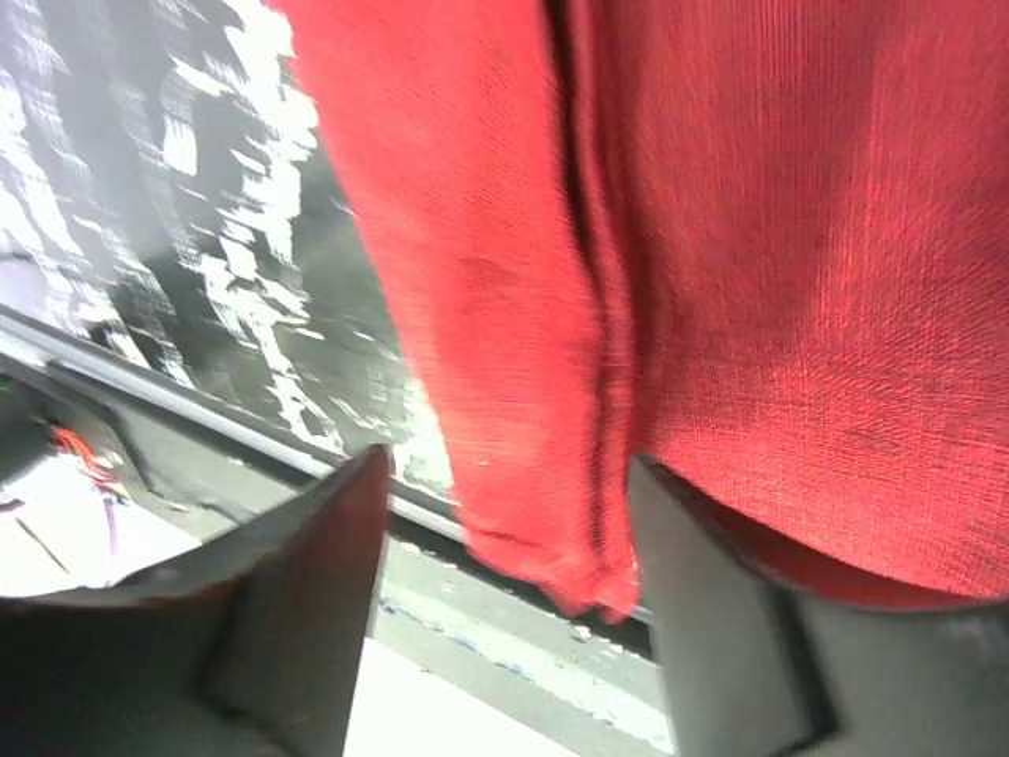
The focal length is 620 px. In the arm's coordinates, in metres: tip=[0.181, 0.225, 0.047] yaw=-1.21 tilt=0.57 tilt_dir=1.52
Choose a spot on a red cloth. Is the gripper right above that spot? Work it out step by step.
Red cloth: pixel (696, 232)
Where the gripper would land: (553, 405)
Error right in the image ~ 0.027 m
Error up in the image ~ 0.052 m
Image right, in the arm's axes = (cos(yaw), sin(yaw)) = (cos(-1.21), sin(-1.21)) = (0.353, -0.936)
Image up, in the arm's axes = (-sin(yaw), cos(yaw)) = (0.936, 0.353)
Move = error right * image right + error up * image up = 0.027 * (0.353, -0.936) + 0.052 * (0.936, 0.353) = (0.058, -0.007) m
Target = tip + move = (0.181, 0.225) + (0.058, -0.007) = (0.239, 0.218) m
Length of the move = sqrt(0.058**2 + (-0.007)**2) = 0.058 m
Lined up (within 0.02 m)? 0.058 >= 0.02, so no
